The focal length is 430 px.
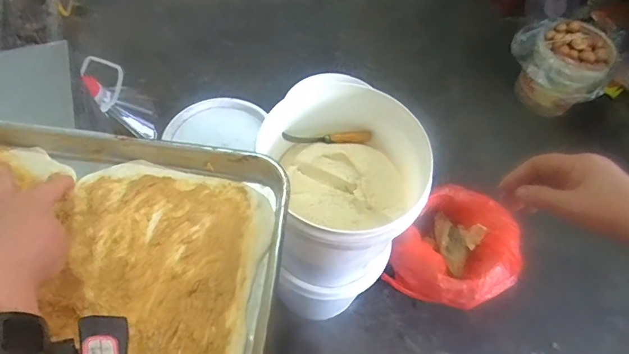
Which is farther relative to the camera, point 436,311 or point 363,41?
point 363,41

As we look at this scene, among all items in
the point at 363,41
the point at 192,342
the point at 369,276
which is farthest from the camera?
the point at 363,41

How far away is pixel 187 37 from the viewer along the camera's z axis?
5.933 feet

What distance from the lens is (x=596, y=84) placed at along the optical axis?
1518 mm

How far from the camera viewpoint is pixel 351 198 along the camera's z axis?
2.834 ft

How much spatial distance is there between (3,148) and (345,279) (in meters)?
0.682

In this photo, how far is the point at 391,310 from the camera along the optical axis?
1.277 m

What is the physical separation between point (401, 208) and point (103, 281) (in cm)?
57.4

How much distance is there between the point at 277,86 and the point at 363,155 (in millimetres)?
864

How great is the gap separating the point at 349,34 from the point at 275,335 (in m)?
1.176

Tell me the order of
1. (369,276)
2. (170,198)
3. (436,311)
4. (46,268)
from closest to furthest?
(46,268) < (170,198) < (369,276) < (436,311)

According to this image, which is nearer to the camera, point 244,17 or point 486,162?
point 486,162

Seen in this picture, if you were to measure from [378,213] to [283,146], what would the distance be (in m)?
0.231

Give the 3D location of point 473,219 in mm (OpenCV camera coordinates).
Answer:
(434, 116, 1179)

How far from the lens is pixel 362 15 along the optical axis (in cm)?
198.3

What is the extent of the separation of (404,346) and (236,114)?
80.3 centimetres

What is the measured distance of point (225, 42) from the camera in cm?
175.1

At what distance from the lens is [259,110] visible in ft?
3.824

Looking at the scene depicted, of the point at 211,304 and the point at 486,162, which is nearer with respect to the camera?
the point at 211,304

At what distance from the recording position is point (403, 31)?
1.939m

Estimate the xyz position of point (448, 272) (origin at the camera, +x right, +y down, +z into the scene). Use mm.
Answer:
(349, 248, 1128)

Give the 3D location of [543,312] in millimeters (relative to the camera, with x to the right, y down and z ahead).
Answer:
(654, 386, 1236)

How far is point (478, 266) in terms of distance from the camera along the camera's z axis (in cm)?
113.9
